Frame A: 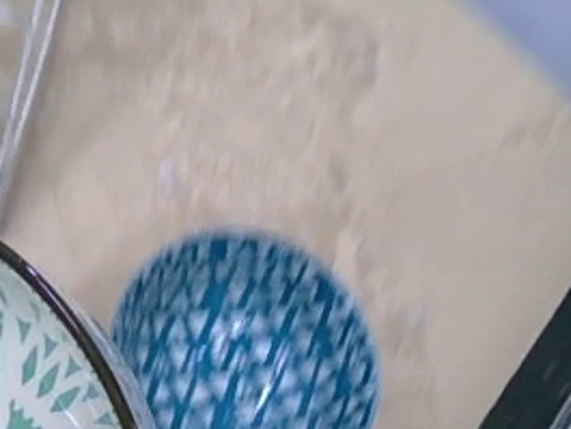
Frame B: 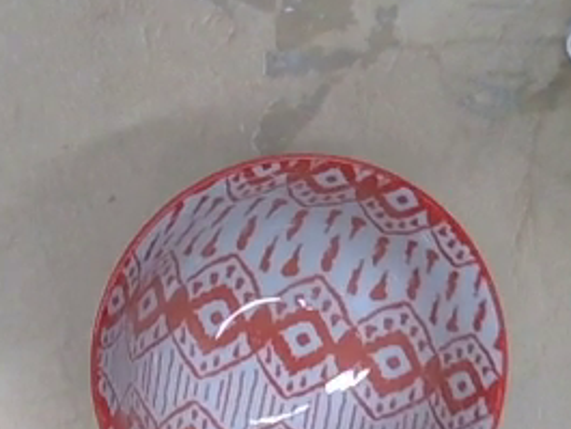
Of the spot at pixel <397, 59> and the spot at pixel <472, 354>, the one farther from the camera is the spot at pixel <397, 59>.
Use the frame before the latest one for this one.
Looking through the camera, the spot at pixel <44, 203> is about 400 mm away.
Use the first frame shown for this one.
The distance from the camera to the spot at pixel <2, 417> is 171 mm.
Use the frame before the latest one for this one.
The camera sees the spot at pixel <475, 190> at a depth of 506 mm.
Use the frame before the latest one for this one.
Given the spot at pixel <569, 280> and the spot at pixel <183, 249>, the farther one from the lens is the spot at pixel <569, 280>.
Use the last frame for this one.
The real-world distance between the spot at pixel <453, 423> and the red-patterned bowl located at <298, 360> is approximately 55 mm.
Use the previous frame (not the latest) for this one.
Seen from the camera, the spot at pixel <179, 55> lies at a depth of 472 mm.
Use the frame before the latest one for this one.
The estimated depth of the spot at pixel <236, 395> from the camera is 380 mm.
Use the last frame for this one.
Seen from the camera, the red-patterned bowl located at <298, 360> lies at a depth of 280 mm.
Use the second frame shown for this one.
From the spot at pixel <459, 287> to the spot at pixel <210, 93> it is 107 mm.
